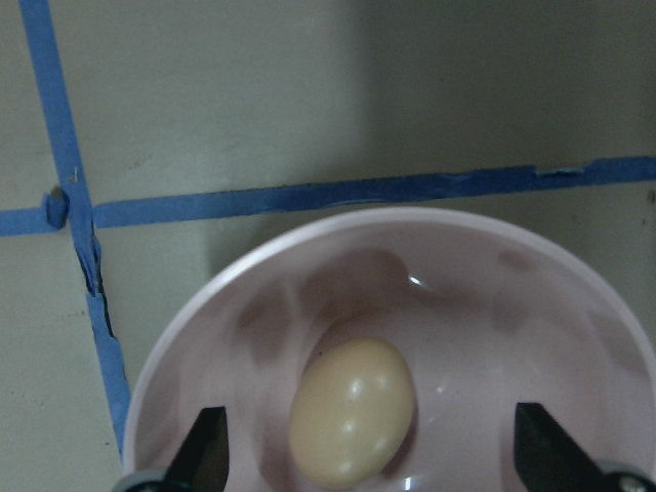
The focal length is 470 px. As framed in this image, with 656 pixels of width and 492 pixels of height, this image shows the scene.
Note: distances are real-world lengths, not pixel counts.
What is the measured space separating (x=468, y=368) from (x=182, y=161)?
135 millimetres

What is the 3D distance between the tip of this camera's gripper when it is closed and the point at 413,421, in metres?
0.045

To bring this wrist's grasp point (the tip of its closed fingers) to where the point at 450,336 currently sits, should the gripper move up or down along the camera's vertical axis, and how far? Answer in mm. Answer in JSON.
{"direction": "up", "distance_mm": 22}

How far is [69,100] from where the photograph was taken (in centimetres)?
16.5

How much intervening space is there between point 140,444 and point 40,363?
8.7 centimetres

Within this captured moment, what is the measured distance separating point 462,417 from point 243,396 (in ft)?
0.289

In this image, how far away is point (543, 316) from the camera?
0.527 feet

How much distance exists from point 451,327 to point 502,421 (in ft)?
0.136

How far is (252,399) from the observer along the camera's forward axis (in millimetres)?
179

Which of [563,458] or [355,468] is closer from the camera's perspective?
[563,458]

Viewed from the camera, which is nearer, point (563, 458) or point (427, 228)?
point (563, 458)

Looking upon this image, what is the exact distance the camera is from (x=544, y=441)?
12.4 cm

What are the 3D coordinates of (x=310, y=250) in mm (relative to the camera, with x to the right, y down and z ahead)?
(-8, 2, 160)

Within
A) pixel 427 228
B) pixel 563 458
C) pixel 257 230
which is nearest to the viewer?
pixel 563 458

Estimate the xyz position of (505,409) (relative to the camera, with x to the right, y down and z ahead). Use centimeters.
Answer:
(6.7, 6.4, 18.3)

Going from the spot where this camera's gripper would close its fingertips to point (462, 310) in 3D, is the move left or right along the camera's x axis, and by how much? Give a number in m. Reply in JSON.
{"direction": "right", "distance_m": 0.038}

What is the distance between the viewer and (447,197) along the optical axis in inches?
7.07

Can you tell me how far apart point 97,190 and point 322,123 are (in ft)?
0.280

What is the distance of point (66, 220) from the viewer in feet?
0.576

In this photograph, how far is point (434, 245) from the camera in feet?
0.534

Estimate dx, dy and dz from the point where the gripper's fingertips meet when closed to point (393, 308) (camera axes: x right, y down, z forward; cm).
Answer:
(1.2, -3.4, 2.5)

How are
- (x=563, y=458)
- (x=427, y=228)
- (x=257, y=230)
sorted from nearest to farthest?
(x=563, y=458)
(x=427, y=228)
(x=257, y=230)

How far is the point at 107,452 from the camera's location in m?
0.202

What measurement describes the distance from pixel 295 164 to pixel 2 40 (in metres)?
0.107

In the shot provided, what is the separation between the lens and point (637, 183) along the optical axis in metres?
0.183

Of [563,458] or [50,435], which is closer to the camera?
[563,458]

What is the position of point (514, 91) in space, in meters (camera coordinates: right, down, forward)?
(0.066, -0.055, 0.171)
